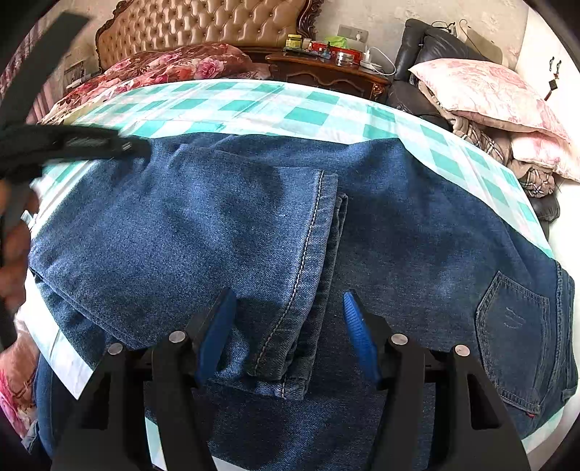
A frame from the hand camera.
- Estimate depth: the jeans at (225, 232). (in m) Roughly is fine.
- 0.14 meters
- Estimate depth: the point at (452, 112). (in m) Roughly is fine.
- 0.44 meters
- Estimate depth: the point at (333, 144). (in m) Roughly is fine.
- 0.22 meters
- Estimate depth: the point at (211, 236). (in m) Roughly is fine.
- 0.13 meters
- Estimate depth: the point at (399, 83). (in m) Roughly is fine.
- 0.73 meters
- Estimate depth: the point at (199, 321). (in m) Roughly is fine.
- 0.08 meters
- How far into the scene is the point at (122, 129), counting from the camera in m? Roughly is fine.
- 0.28 meters
